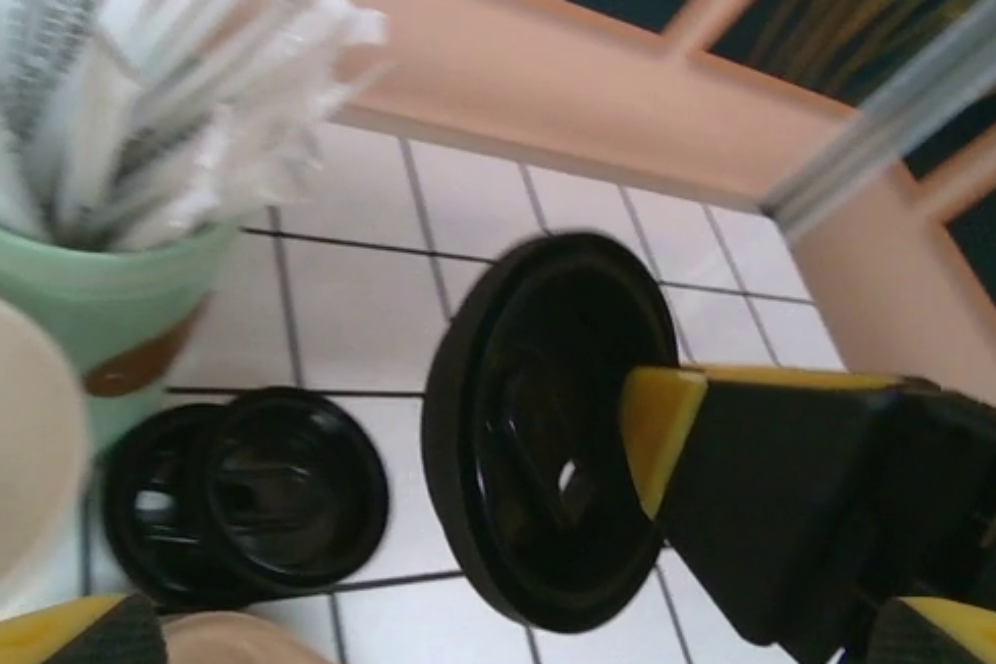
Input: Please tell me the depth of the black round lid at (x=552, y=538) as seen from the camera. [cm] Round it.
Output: Approximately 19 centimetres
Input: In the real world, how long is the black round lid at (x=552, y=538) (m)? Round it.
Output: Approximately 0.09 metres
